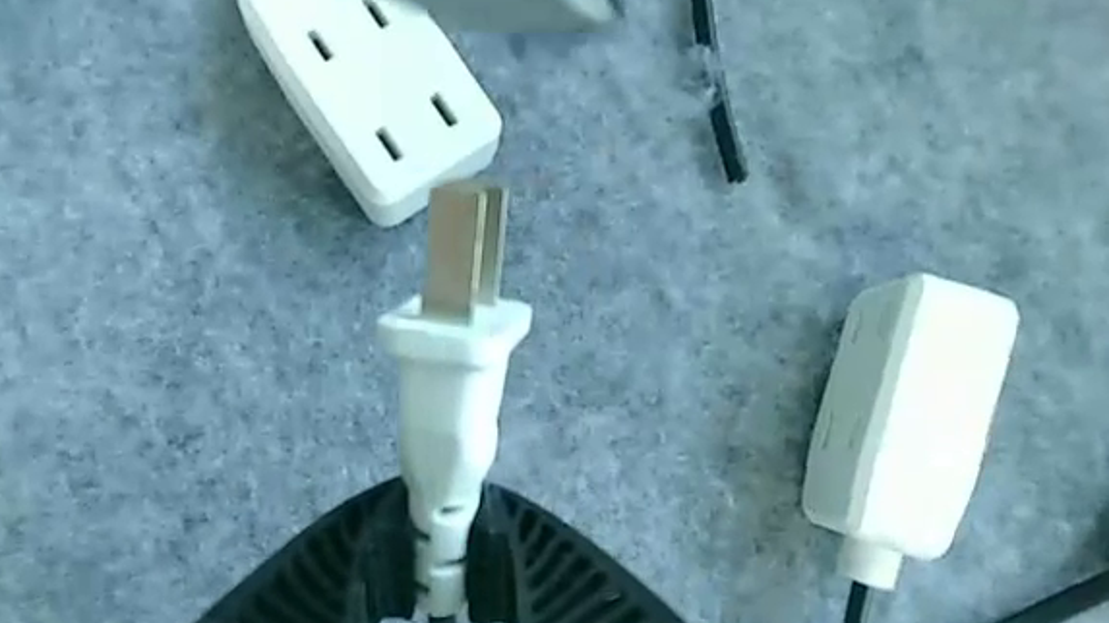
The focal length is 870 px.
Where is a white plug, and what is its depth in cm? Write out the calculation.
Pixel: (904, 418)
Endpoints: (859, 580), (944, 281)
Apparent span = sqrt((944 - 859)**2 + (580 - 281)**2) = 311 px
Actual span ~ 5.7 cm
Distance = focal length * actual span / apparent span = 870 * 5.7 / 311 = 15.9 cm
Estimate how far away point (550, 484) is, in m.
0.173
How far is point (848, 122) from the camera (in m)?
0.191
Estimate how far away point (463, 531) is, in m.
0.120
